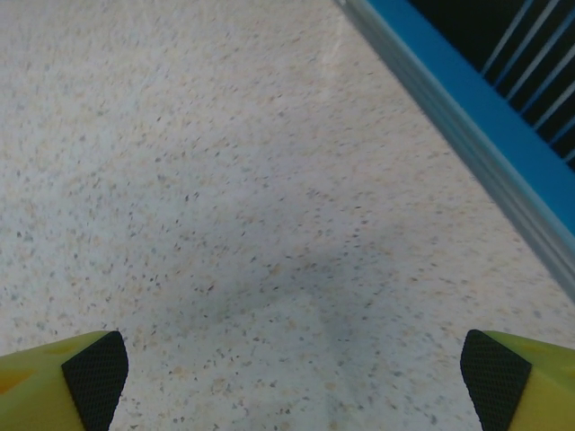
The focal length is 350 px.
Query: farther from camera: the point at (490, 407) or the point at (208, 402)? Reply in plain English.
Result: Checking the point at (490, 407) against the point at (208, 402), the farther from the camera turns out to be the point at (208, 402).
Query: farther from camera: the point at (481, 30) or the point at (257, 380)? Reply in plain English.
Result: Checking the point at (481, 30) against the point at (257, 380), the farther from the camera turns out to be the point at (481, 30).
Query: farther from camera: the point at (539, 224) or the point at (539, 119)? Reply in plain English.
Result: Checking the point at (539, 224) against the point at (539, 119), the farther from the camera turns out to be the point at (539, 119).
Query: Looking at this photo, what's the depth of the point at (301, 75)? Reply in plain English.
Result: Measured from the camera, the point at (301, 75) is 30.2 centimetres away.
